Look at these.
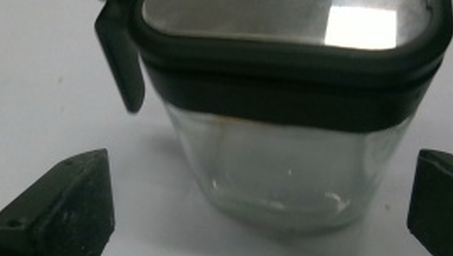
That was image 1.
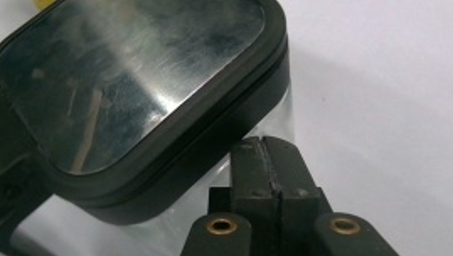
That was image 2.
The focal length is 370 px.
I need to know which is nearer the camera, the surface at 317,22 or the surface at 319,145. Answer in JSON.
{"estimate": "surface at 319,145"}
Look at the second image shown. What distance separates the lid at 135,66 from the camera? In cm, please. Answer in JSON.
{"estimate_cm": 10.4}
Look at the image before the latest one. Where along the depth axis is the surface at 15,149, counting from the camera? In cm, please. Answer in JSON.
{"estimate_cm": 18.4}
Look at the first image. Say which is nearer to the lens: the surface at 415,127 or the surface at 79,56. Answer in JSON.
{"estimate": "surface at 415,127"}
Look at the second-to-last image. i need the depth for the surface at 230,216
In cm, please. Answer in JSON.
{"estimate_cm": 14.8}
